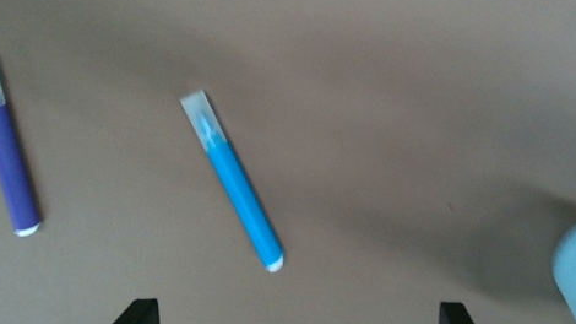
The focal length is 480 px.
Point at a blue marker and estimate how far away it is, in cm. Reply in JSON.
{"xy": [199, 108], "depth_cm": 29.5}
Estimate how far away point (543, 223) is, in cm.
31.1
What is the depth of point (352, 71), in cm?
28.0
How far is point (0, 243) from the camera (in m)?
0.352
